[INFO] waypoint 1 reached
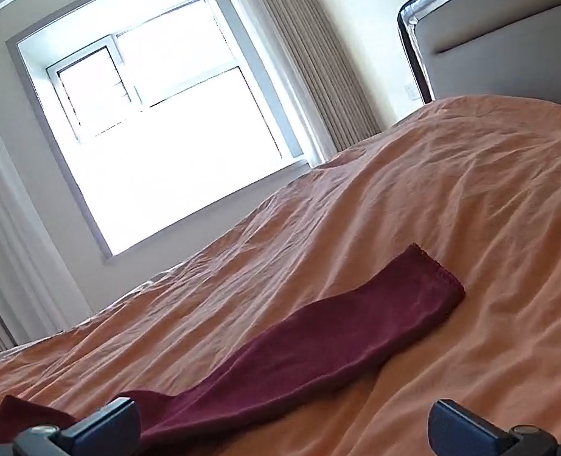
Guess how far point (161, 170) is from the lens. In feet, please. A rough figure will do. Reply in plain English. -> Somewhere near 11 ft.
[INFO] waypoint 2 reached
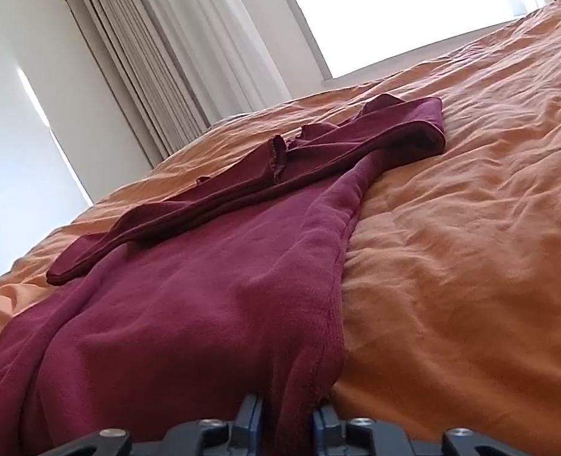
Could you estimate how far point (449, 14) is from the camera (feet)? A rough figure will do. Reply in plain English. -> Close to 10 ft.
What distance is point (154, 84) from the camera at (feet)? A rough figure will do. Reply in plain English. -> Roughly 10 ft from the viewpoint.
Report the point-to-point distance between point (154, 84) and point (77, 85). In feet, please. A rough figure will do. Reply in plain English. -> Straight line: 2 ft.
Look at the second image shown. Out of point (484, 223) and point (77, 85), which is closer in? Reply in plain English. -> Looks like point (484, 223).
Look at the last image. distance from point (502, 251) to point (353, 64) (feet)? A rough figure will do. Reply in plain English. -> They're about 10 ft apart.
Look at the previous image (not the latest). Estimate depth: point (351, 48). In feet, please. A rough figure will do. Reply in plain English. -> Close to 8 ft.
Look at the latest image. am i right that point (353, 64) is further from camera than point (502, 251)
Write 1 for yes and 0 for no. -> 1
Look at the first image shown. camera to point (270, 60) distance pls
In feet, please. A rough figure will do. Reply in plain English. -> 9 ft.
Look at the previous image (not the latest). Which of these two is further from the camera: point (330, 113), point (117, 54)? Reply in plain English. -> The more distant is point (117, 54).
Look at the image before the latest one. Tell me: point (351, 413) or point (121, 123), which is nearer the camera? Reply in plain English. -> Point (351, 413) is the nearer one.
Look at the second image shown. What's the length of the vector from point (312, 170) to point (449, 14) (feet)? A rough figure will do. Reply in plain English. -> About 10 ft apart.
